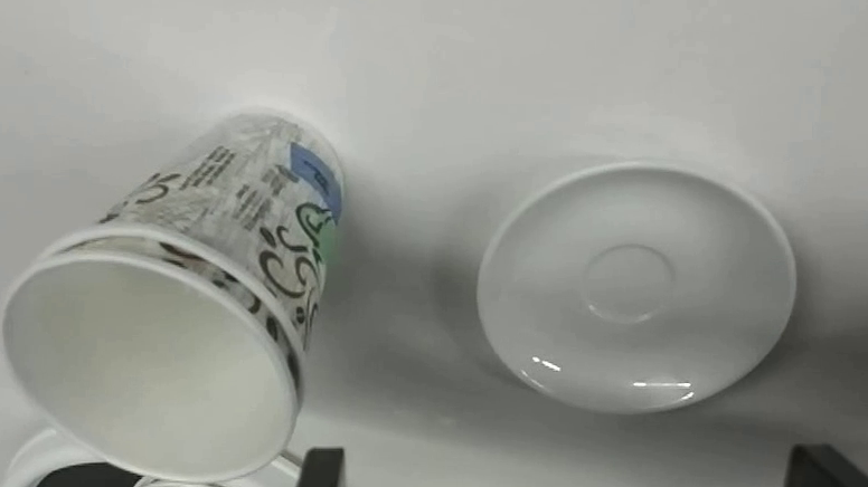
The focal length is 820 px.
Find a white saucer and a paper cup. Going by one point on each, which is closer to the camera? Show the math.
White saucer: at (640, 269), depth ≈ 32.8 cm
Paper cup: at (163, 305), depth ≈ 22.7 cm
Comparison: 22.7 < 32.8
Closer to the camera: paper cup
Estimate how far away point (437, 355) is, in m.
0.38
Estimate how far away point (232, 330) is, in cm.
22.8
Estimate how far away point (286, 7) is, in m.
0.29
